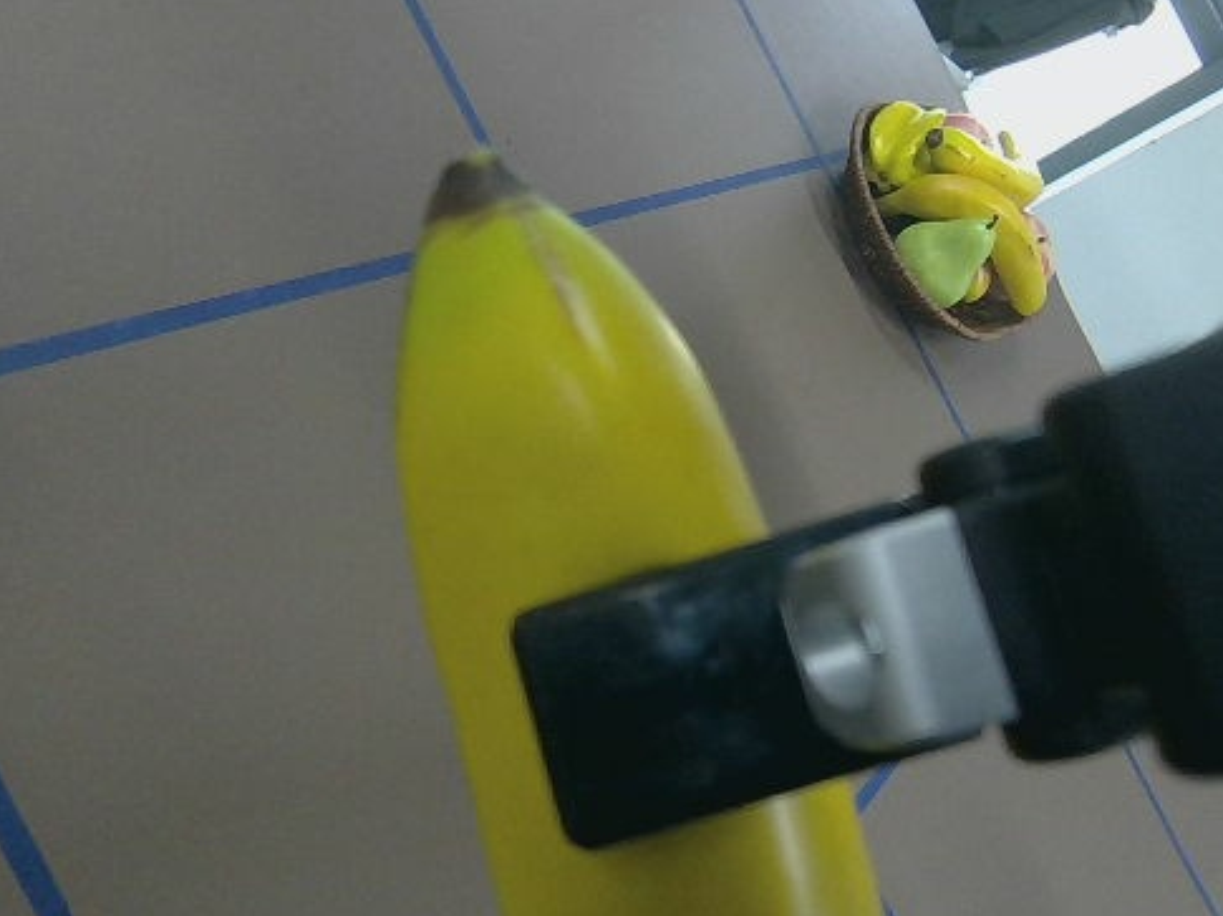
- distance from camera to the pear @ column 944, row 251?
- about 96.2 cm
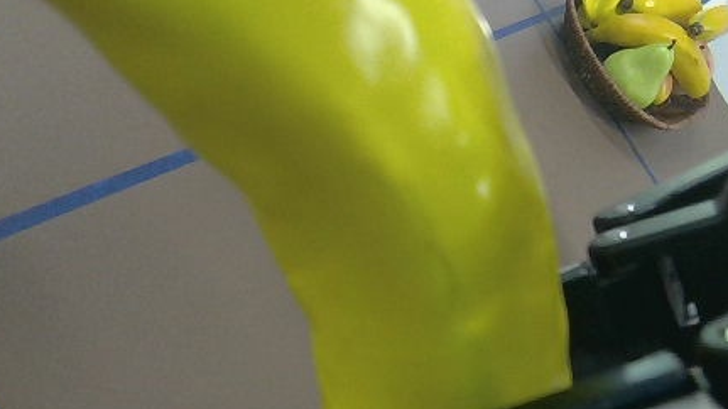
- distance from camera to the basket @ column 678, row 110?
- about 101.7 cm
